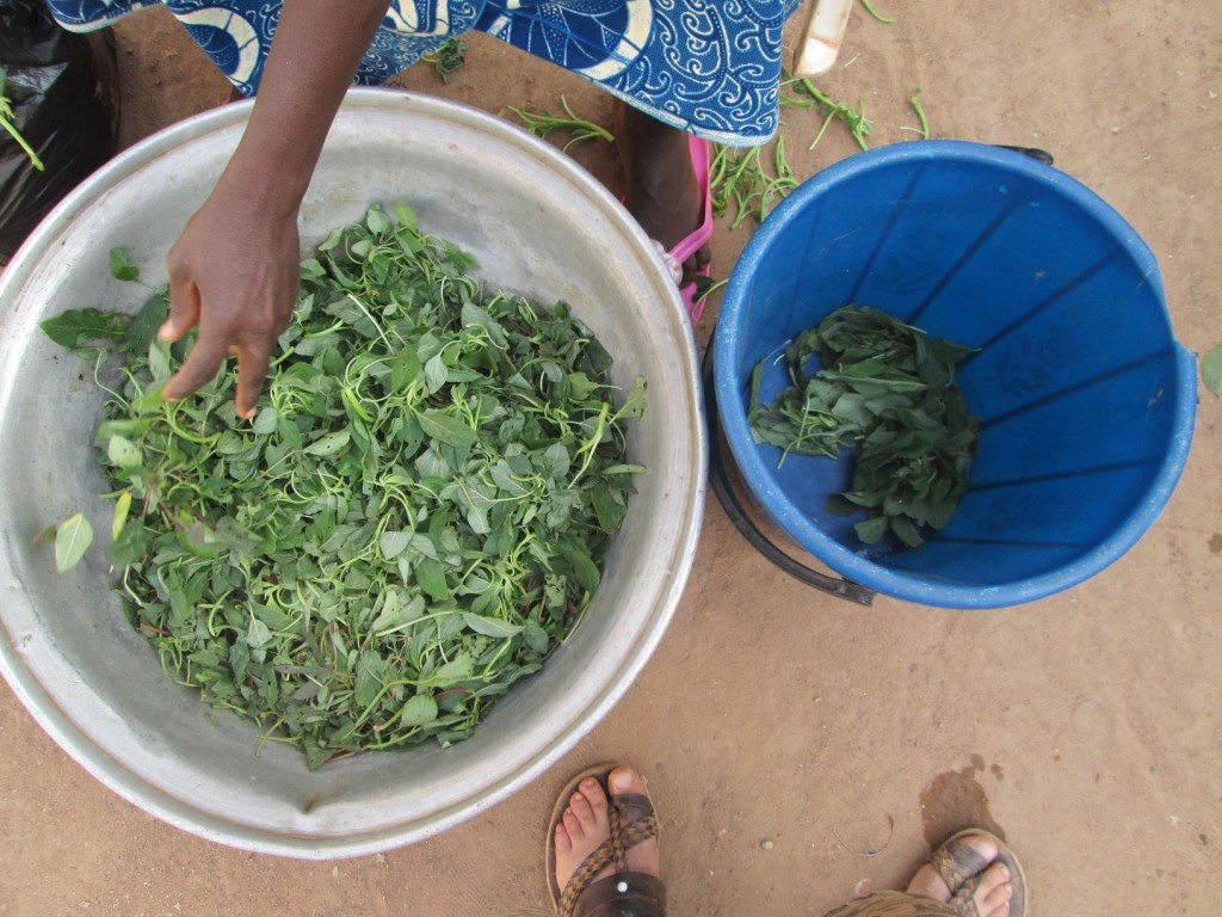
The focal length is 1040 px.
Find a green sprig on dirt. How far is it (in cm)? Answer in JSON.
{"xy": [562, 123], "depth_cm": 93.0}
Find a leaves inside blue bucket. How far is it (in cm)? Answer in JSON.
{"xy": [875, 418], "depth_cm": 78.7}
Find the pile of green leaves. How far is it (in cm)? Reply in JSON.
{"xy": [366, 496], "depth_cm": 68.8}
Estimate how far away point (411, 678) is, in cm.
68.6
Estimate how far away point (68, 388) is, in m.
0.69
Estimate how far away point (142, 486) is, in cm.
66.0
